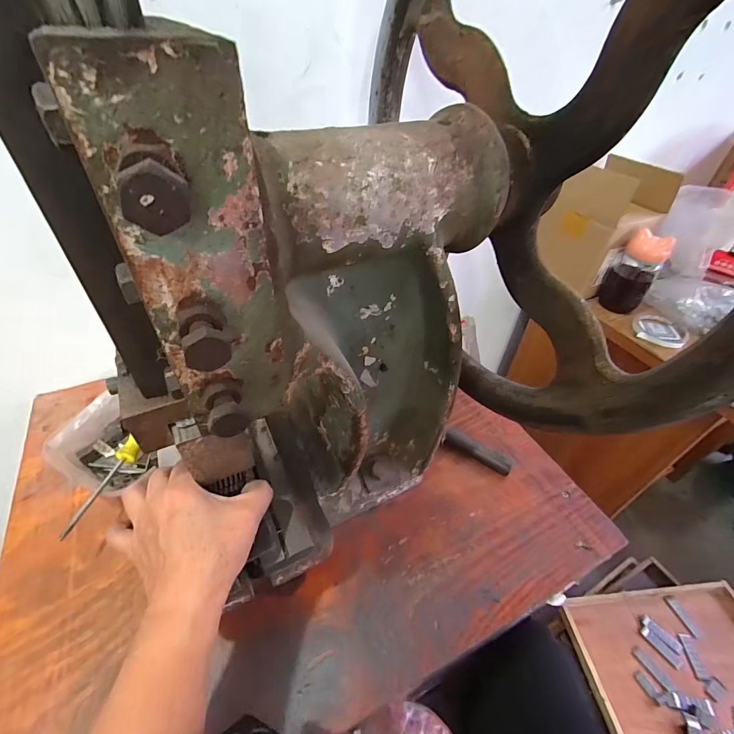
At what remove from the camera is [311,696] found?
1.006 ft

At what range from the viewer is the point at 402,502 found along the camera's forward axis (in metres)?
0.43

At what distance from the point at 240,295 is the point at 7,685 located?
1.303 feet

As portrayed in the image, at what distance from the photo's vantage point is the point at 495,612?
1.165 ft

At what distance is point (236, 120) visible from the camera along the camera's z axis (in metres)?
0.12

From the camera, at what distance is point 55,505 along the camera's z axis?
16.24 inches

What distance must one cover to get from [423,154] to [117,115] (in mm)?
167

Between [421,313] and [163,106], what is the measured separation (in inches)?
10.06

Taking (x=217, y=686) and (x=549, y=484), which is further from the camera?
(x=549, y=484)

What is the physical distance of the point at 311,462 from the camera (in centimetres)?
37.0

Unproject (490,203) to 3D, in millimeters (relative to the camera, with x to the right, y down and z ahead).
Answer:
(82, -108, 247)

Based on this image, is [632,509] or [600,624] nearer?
[600,624]

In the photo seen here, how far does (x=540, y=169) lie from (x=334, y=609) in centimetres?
40.6

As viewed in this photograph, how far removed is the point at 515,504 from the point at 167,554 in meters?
0.36

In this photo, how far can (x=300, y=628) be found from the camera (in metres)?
0.34

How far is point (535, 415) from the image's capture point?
324mm

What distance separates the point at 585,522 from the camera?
420mm

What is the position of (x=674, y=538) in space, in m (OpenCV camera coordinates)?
(0.979, 0.545, 1.188)

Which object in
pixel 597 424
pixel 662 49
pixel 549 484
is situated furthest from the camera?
pixel 549 484

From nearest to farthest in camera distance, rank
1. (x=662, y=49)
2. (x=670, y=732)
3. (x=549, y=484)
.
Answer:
(x=662, y=49) → (x=549, y=484) → (x=670, y=732)

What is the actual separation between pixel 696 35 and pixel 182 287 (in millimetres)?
1079

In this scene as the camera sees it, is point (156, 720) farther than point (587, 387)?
No

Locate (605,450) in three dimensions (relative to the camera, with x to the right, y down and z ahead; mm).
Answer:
(527, 185, 823)
